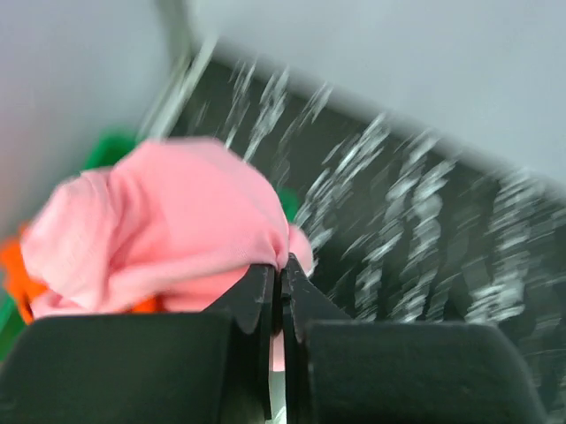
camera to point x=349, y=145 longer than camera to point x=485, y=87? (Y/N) Y
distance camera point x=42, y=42 29.2 cm
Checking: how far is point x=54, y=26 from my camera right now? 29.6 cm
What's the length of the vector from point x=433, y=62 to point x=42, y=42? 39.5 cm
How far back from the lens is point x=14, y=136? 30.3 cm
